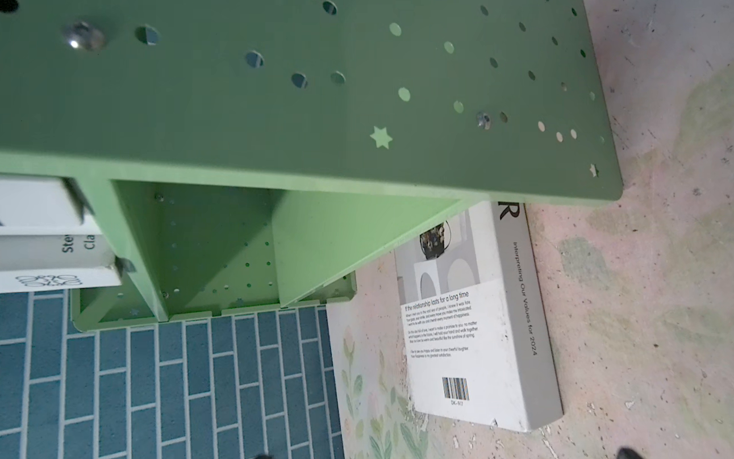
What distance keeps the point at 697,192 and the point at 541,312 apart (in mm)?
139

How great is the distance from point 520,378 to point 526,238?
0.106 m

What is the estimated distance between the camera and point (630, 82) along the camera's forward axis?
9.09 inches

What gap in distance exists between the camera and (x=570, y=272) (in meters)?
0.273

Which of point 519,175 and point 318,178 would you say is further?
point 519,175

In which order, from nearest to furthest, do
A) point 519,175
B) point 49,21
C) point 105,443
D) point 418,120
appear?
point 49,21 < point 418,120 < point 519,175 < point 105,443

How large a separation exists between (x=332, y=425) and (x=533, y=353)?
643 mm

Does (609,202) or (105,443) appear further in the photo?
(105,443)

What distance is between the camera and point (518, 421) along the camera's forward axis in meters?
0.268

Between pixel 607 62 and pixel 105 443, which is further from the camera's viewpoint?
pixel 105 443

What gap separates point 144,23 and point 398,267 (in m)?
0.333

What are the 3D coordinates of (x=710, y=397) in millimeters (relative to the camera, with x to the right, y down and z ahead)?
(196, 90, 183)

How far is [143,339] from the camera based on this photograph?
2.495ft

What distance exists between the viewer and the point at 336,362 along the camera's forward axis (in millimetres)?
773

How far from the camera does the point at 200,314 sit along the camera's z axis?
0.578 m

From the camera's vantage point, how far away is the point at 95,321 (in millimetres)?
541

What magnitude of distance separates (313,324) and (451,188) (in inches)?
29.43

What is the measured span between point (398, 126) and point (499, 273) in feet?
0.551

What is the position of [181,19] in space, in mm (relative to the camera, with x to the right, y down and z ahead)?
(-57, -63, 141)

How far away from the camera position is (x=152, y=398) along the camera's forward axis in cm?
73.4

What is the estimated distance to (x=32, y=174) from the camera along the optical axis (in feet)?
0.416

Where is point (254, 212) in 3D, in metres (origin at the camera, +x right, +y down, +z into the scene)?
(-0.169, -0.022, 0.656)

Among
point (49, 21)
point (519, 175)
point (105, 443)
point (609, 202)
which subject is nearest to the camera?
point (49, 21)
